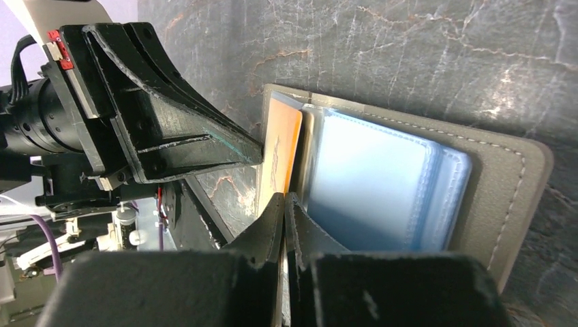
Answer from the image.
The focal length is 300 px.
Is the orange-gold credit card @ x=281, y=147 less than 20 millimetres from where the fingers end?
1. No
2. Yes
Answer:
1. No
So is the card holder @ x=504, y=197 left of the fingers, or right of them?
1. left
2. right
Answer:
2. right
